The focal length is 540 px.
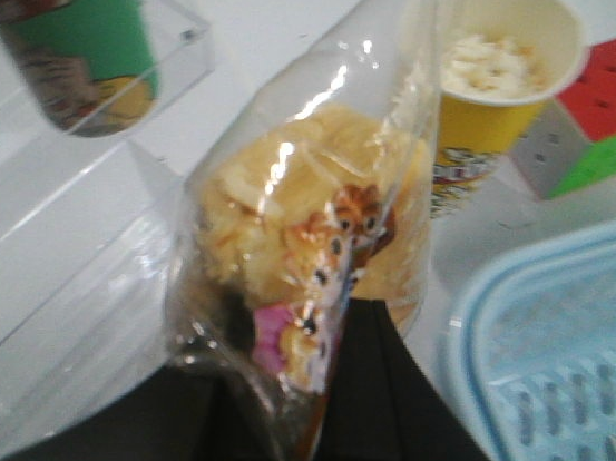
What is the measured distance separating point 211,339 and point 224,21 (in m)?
0.574

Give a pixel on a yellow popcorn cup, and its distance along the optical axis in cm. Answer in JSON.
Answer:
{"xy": [495, 71], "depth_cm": 35.4}

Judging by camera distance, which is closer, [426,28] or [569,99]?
[426,28]

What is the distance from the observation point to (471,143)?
1.210 ft

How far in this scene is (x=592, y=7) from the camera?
612 millimetres

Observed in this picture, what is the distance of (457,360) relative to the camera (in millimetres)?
244

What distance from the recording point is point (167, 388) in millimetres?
82

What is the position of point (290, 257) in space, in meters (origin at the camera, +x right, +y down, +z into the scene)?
(-0.003, 0.005, 0.097)

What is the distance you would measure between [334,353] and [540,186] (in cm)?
44.8

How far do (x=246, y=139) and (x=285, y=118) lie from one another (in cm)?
4.0

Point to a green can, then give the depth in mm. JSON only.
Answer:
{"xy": [71, 39], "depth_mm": 231}

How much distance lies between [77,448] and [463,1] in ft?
1.227

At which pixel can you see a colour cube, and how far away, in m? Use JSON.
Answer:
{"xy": [598, 123], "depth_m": 0.421}

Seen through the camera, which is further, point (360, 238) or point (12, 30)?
point (12, 30)

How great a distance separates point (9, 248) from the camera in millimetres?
477

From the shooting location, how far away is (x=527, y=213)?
1.603 feet

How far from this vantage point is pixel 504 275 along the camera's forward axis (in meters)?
0.262

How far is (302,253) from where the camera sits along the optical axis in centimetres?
9.8

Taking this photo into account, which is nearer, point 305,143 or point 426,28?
point 305,143

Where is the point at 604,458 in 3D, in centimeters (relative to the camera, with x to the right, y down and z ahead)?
(20.8, 16.0, 39.3)
